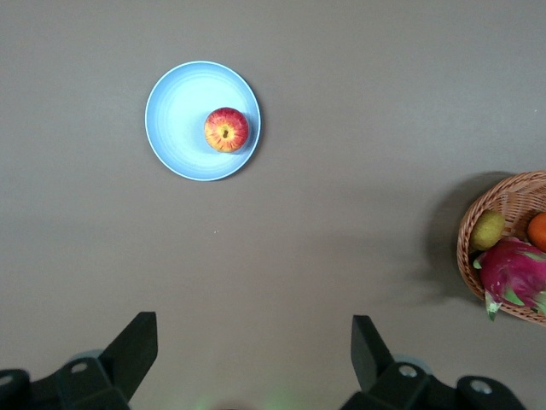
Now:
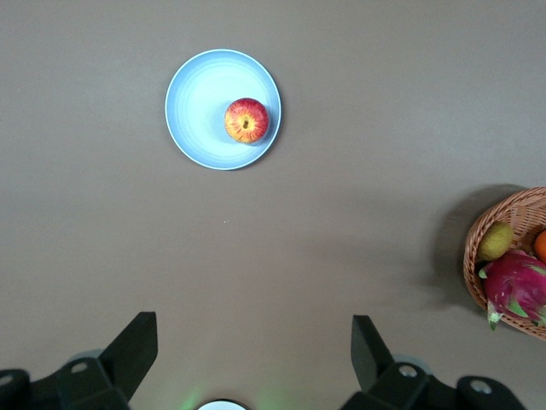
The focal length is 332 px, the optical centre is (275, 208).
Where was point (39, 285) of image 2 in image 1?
[37, 310]
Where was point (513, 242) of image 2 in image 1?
[505, 229]
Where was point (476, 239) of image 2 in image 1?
[467, 230]
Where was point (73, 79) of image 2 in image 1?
[53, 103]
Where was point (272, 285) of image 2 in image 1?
[268, 292]
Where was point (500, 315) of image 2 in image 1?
[498, 305]
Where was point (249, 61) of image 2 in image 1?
[224, 71]
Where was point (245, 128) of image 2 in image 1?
[225, 138]
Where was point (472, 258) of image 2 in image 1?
[465, 249]
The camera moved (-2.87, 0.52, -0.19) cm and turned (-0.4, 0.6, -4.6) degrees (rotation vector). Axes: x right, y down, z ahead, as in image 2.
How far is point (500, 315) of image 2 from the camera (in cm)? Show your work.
Match in image 1: (498, 305)
Lens distortion: small
Corrected for the turn = (498, 305) rotated by (0.4, -0.6, 4.6) degrees = (484, 319)
Disparity in x = 484 - 500 = -16 px
Pixels from centre = 484 - 275 = 209 px
Depth = (focal length · move right - pixels from centre · move ahead) / disparity = (332 · (-2.87) - 209 · (-0.19)) / (-16) = (-952.84 - (-39.71)) / (-16) = -913.13 / (-16) = 57.1 cm
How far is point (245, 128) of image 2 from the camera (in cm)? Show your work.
Match in image 1: (225, 138)
Lens distortion: small
Corrected for the turn = (225, 138) rotated by (0.4, -0.6, 4.6) degrees = (227, 132)
Disparity in x = 227 - 245 = -18 px
Pixels from centre = 227 - 275 = -48 px
Depth = (focal length · move right - pixels from centre · move ahead) / disparity = (332 · (-2.87) - (-48) · (-0.19)) / (-18) = (-952.84 - 9.12) / (-18) = -961.96 / (-18) = 53.4 cm
